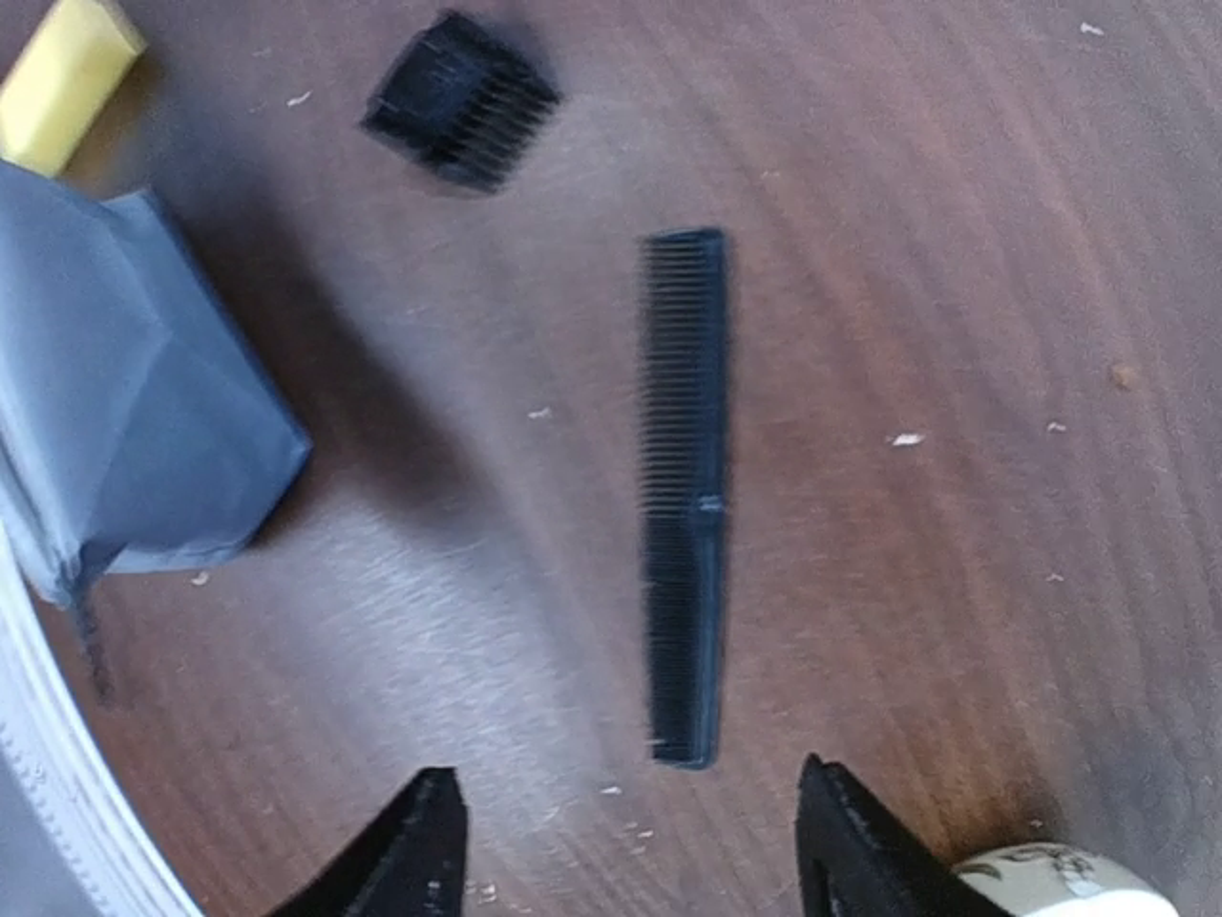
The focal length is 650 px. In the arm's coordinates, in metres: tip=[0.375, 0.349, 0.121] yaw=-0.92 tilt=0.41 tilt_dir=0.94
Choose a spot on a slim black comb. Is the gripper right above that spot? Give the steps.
Slim black comb: pixel (686, 497)
Spot straight below the gripper: (673, 623)
Error right in the picture ≈ 0.004 m
Error up in the picture ≈ 0.040 m
Picture right, in the arm's axes = (cos(yaw), sin(yaw)) = (cos(-0.92), sin(-0.92)) = (0.606, -0.796)
Picture up, in the arm's axes = (-sin(yaw), cos(yaw)) = (0.796, 0.606)
Move = error right × picture right + error up × picture up = 0.004 × (0.606, -0.796) + 0.040 × (0.796, 0.606) = (0.034, 0.021) m
Target = tip + move = (0.375, 0.349) + (0.034, 0.021) = (0.409, 0.370) m
Distance to move = √(0.034² + 0.021²) = 0.040 m
Lined up (within 0.02 m)? 0.040 ≥ 0.02, so no
